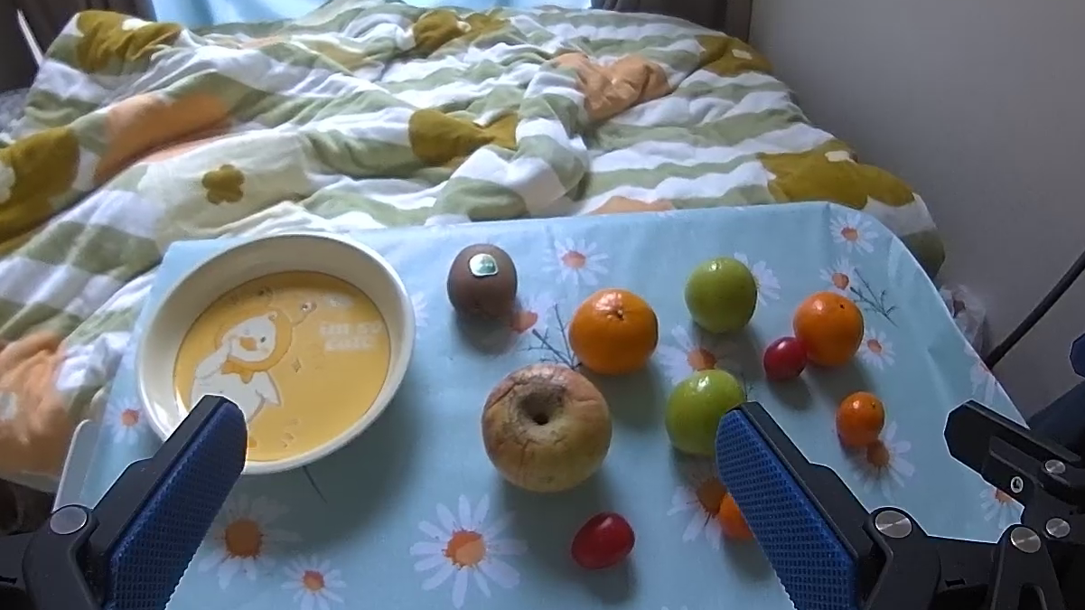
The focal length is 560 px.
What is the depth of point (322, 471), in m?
0.315
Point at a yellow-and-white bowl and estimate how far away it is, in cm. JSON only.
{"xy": [340, 258], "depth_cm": 41.5}
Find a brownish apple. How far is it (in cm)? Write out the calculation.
Pixel: (545, 422)
Edges: (481, 428), (611, 428)
Size in pixels = 611 - 481 = 130 px
True size: about 7.0 cm
Distance = focal length * true size / size in pixels = 560 * 7.0 / 130 = 30.2 cm
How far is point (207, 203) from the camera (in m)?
0.754
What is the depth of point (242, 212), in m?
0.771
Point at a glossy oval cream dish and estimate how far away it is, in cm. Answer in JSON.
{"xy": [294, 328], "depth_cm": 38.6}
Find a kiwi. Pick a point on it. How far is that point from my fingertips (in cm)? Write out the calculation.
Where the fingertips would meet: pixel (483, 387), depth: about 13.1 cm
Kiwi: pixel (485, 275), depth: about 38.8 cm
Forward = object depth - fingertip depth = 38.8 - 13.1 = 25.7 cm
Right of the fingertips: about 0.1 cm
Down from the fingertips: about -1.2 cm
Straight-line distance = sqrt(forward^2 + right^2 + down^2) = sqrt(25.7^2 + 0.1^2 + (-1.2)^2) = 25.7 cm
